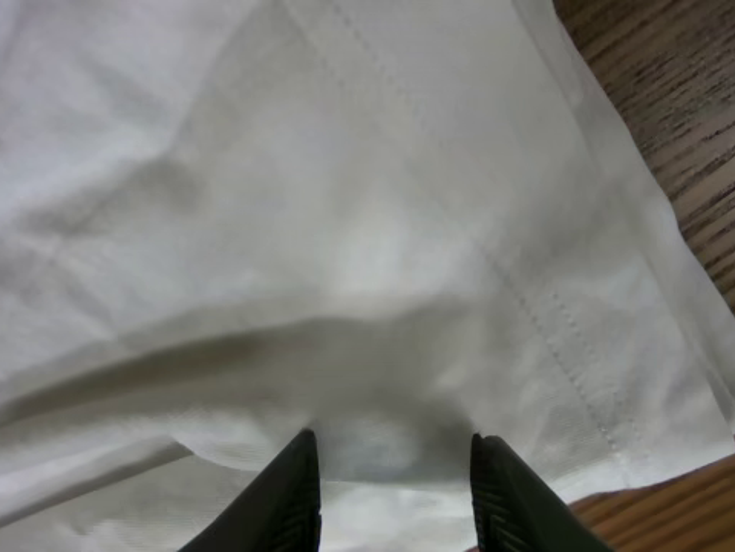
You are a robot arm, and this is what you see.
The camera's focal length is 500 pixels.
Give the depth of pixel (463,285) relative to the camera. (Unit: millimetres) Around 110 millimetres.
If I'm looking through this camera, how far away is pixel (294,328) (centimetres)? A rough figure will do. The camera is 11 centimetres from pixel (294,328).
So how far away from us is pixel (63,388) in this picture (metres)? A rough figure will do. Depth: 0.11 metres.
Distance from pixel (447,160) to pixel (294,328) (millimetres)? It comes to 49 millimetres.
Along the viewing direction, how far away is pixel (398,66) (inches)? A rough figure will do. Somewhere near 4 inches.
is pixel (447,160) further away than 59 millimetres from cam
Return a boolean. true
